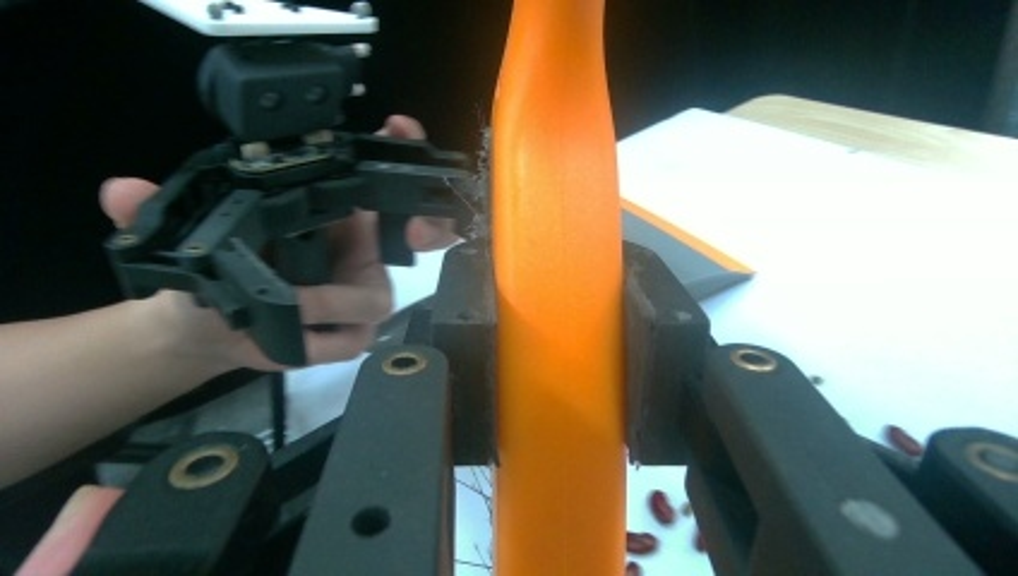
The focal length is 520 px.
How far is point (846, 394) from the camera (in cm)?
25.9
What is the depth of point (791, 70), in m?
1.30
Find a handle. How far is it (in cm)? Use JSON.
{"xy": [558, 289], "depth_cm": 8.3}
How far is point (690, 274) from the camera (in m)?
0.35
